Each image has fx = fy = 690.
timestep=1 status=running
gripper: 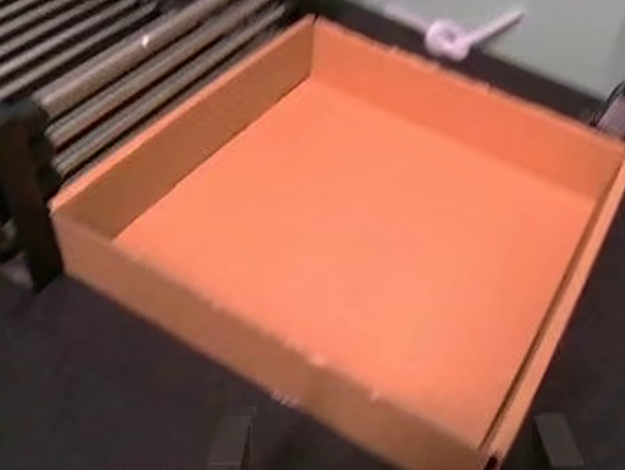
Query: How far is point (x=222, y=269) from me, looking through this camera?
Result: 31.6 cm
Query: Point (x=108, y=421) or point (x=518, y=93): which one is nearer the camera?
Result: point (x=108, y=421)
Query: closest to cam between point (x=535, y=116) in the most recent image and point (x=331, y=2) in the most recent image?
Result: point (x=535, y=116) in the most recent image
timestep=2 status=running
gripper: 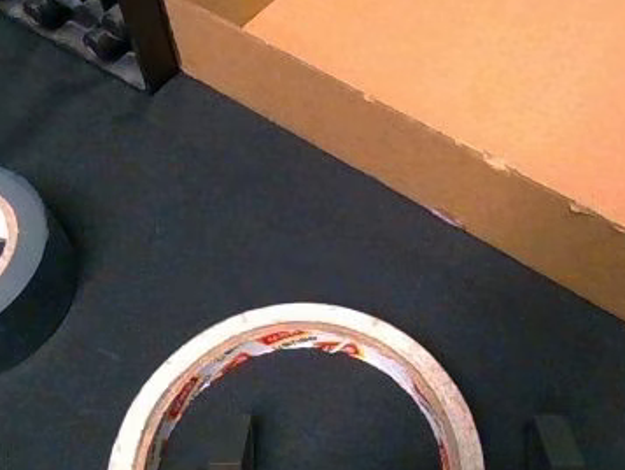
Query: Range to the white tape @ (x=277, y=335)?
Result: 19.8 cm
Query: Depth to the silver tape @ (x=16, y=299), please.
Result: 18.7 cm
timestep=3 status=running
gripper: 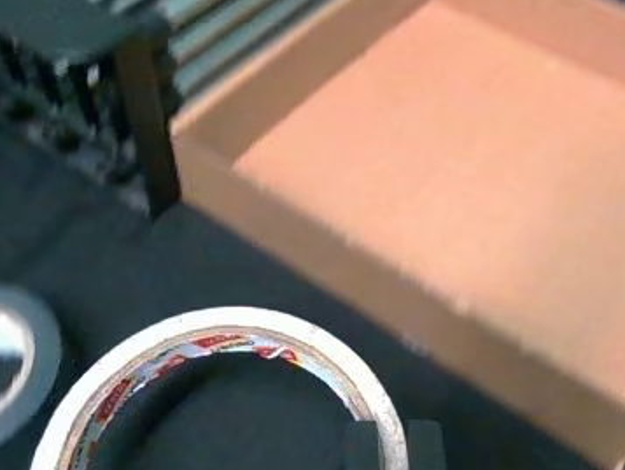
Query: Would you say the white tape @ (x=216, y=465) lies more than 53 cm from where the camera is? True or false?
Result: false
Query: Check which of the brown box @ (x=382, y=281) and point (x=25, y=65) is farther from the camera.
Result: point (x=25, y=65)
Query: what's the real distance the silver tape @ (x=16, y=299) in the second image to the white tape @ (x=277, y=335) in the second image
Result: 7.0 cm
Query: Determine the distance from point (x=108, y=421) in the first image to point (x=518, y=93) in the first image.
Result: 31.4 cm
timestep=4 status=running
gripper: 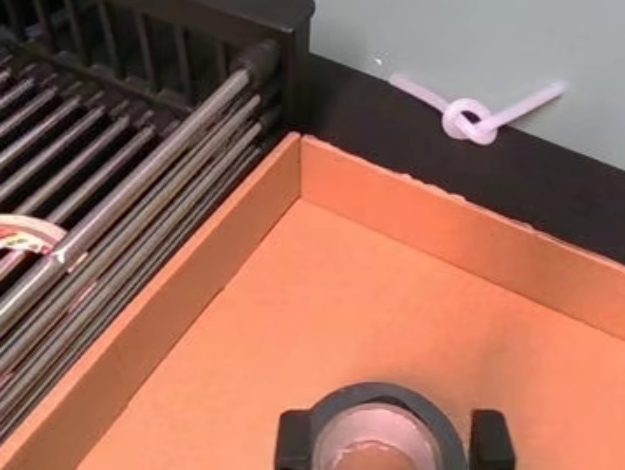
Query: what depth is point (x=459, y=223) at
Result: 29.4 cm
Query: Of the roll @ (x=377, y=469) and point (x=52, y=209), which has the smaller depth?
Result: the roll @ (x=377, y=469)
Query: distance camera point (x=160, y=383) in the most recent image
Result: 27.5 cm
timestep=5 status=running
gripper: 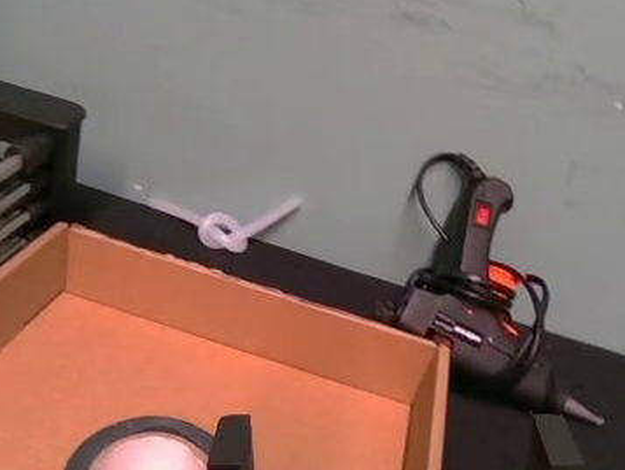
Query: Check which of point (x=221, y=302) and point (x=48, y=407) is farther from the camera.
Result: point (x=221, y=302)
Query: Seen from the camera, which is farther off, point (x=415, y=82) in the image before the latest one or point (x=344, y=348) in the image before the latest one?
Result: point (x=415, y=82) in the image before the latest one
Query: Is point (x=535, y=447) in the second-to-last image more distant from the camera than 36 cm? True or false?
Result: false
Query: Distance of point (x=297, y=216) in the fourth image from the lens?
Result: 33.4 cm
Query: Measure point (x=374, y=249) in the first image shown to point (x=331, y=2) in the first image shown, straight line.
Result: 25.0 cm
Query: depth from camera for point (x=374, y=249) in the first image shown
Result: 33.0 cm
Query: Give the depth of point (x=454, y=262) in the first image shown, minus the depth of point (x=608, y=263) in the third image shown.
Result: 5.7 cm
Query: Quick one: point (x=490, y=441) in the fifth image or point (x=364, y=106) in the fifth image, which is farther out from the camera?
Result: point (x=364, y=106) in the fifth image
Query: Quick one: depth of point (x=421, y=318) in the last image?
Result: 35.0 cm
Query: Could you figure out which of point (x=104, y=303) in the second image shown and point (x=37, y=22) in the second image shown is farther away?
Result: point (x=37, y=22) in the second image shown
